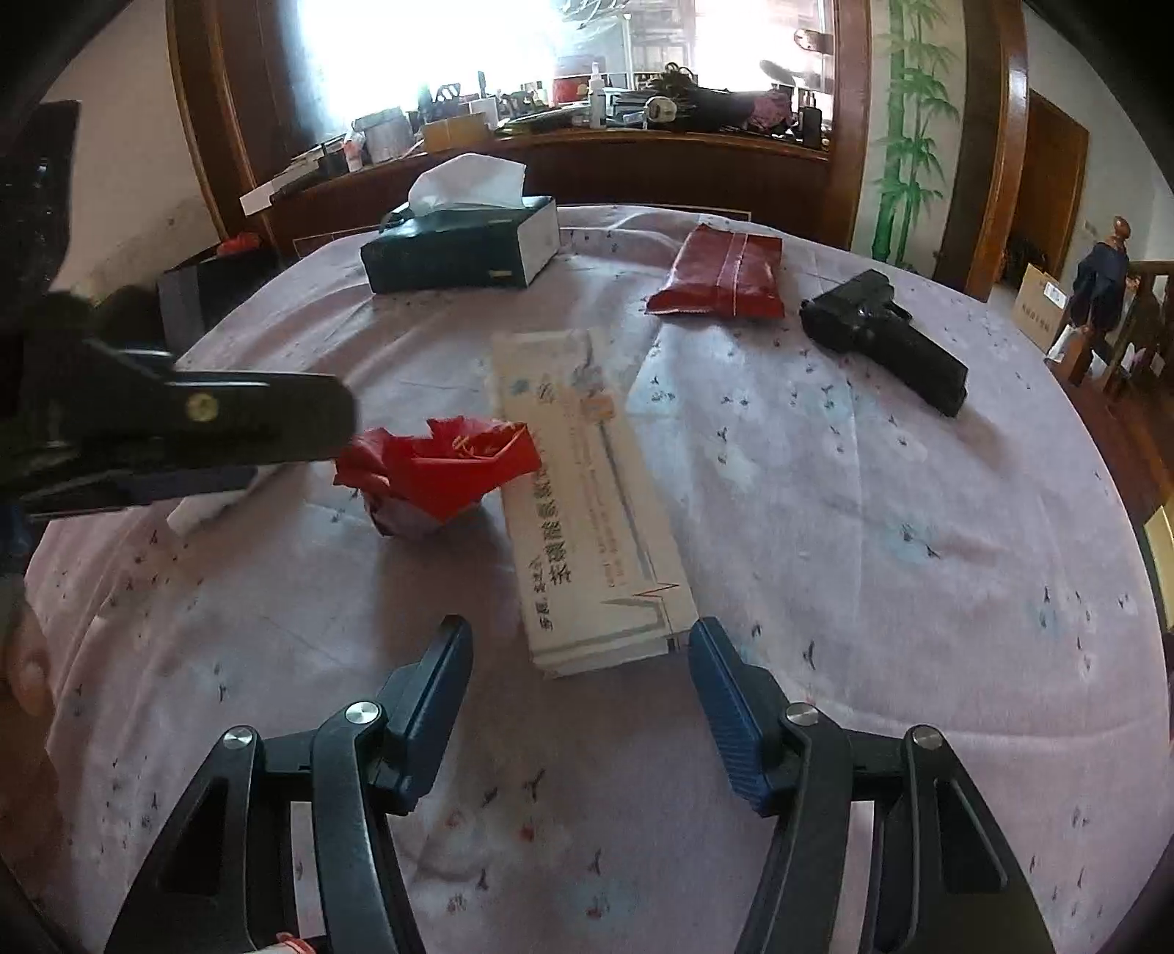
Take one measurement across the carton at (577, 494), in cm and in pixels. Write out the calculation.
Physical size ≈ 5.1 cm
Edges: (503, 512), (651, 477)
Apparent size = √((651 - 503)² + (512 - 477)²) = 152 px
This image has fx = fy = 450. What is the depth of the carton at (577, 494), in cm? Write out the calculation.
Distance = focal length × physical size / apparent size = 450 × 5.1 / 152 = 15.1 cm
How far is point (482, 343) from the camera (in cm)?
25.0
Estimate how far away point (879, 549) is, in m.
0.14
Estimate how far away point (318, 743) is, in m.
0.06
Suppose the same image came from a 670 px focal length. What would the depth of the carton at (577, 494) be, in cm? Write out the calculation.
Distance = focal length × physical size / apparent size = 670 × 5.1 / 152 = 22.5 cm
